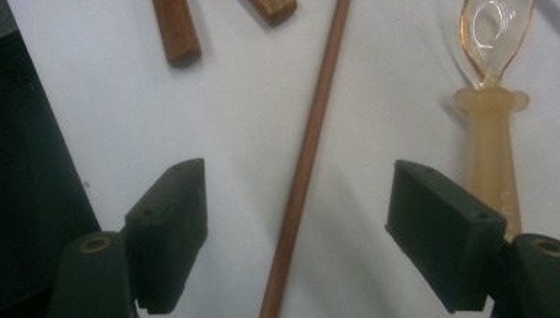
Operator: Where along the depth axis is point 470,50, counting from the camera? Round it.
Robot: roughly 14 centimeters
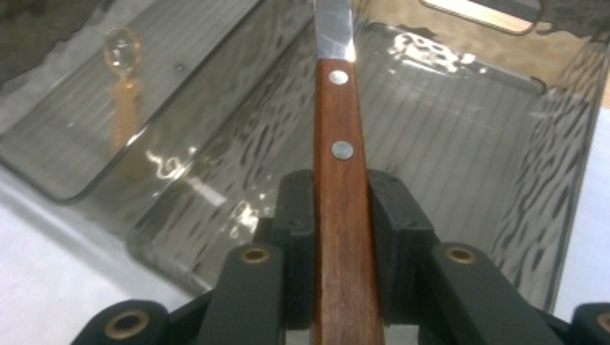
Operator: Where along the depth axis is point 135,49, counting from the camera? Round it.
Robot: roughly 28 centimeters
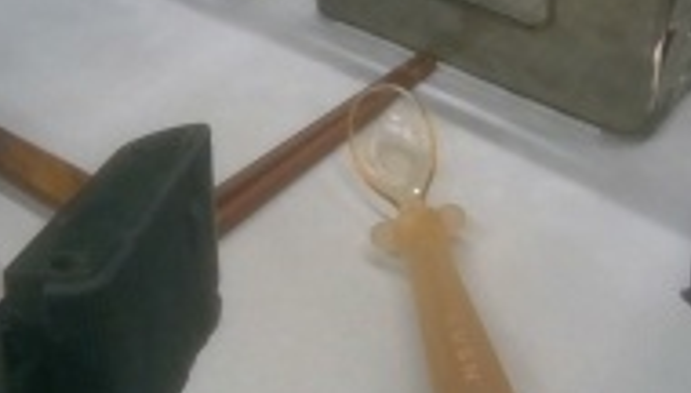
Operator: Where along the depth axis is point 641,365, counting from the camera? Round it.
Robot: roughly 19 centimeters
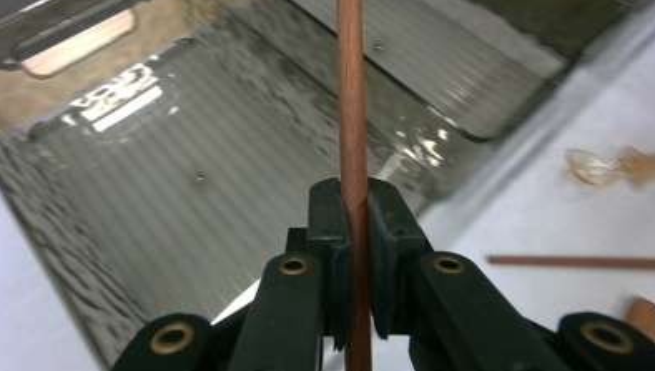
Operator: Where along the depth axis is point 368,4, counting from the camera? Round it.
Robot: roughly 33 centimeters
